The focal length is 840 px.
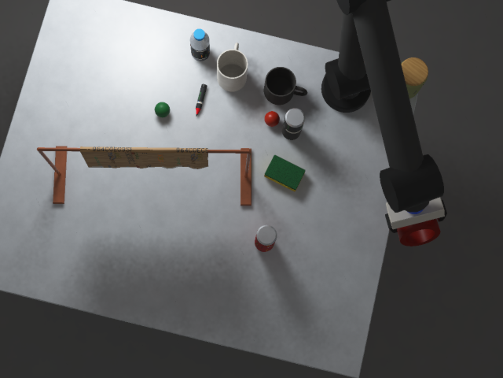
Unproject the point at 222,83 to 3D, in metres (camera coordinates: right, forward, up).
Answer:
(-0.081, 2.326, 0.292)

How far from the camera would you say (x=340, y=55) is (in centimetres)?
214.6

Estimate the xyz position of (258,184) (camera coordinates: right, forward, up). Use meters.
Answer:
(0.021, 2.315, 0.012)

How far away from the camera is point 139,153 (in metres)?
2.038

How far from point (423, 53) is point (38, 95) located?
1470mm

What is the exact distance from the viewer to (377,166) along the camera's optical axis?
92.00 inches

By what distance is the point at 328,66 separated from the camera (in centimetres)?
224.1

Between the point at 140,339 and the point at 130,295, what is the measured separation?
26.45 inches

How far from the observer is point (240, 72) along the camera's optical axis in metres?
2.376

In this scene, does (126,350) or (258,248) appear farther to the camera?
(126,350)

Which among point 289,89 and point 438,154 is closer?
point 289,89

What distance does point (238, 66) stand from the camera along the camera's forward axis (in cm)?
237.9

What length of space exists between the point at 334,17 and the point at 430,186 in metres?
1.380

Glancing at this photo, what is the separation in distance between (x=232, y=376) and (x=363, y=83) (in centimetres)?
116.6

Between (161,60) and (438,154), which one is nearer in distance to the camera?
(161,60)

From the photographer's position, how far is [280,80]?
2.374 metres

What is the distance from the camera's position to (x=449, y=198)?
300.9 cm
